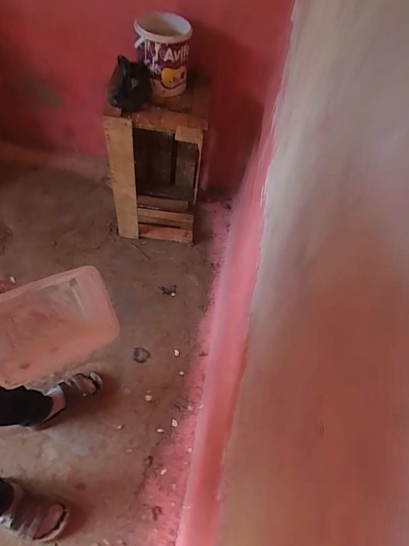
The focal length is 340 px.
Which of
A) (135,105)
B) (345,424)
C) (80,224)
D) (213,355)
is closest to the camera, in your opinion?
(345,424)

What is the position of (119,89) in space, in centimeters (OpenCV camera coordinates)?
(-28.0, -60.6, 113.1)

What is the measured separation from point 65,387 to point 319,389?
0.928 meters

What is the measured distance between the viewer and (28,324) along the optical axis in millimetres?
514

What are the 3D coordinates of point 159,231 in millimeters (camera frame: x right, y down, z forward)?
(-207, -192, 1591)

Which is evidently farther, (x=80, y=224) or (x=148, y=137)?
(x=80, y=224)

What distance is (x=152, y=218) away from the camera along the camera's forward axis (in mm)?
1670

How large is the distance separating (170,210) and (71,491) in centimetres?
123.4

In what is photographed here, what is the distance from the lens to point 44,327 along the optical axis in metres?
0.520

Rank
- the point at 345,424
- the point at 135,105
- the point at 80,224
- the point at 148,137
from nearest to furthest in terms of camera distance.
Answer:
the point at 345,424 < the point at 135,105 < the point at 148,137 < the point at 80,224

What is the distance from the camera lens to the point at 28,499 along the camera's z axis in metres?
0.982

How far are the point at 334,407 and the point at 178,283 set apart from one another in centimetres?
105.4

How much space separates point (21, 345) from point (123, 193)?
3.212ft

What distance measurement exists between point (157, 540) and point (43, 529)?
322mm

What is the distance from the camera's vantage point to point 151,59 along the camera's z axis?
1.137m

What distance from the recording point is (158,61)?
113.9 cm

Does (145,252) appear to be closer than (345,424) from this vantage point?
No

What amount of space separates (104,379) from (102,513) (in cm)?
39.9

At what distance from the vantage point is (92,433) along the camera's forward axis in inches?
44.93

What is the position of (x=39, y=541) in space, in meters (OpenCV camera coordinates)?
(-0.464, 0.753, 0.957)

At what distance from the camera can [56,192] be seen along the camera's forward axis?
1.688 meters

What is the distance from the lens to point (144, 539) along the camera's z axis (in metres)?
0.990

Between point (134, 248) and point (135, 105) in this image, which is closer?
point (135, 105)
